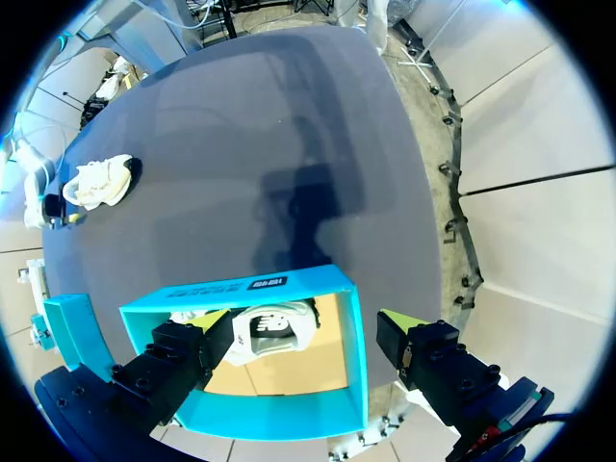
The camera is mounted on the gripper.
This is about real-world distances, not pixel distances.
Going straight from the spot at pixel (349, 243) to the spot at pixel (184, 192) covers 33.9 centimetres.
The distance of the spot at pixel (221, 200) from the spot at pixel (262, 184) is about 8.3 centimetres.
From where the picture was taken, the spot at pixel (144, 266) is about 34.9 centimetres away.
